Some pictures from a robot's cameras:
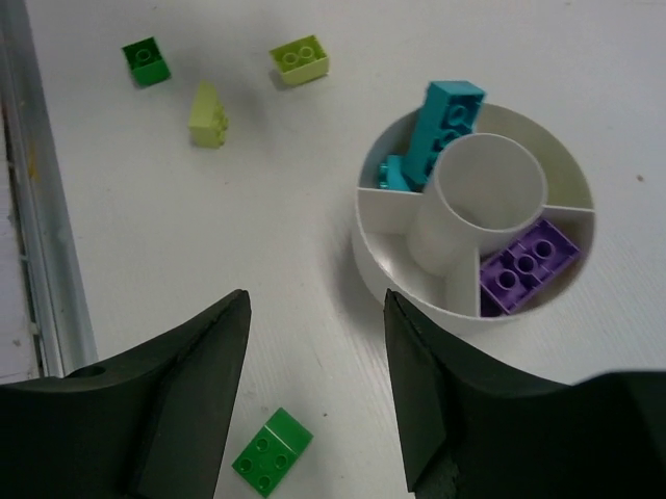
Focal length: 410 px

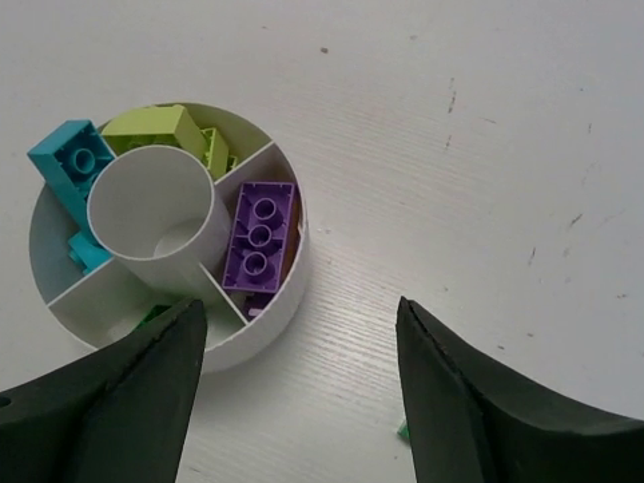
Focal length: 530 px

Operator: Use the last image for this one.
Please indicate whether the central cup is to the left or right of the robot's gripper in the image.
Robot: left
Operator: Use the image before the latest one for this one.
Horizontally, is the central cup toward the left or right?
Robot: right
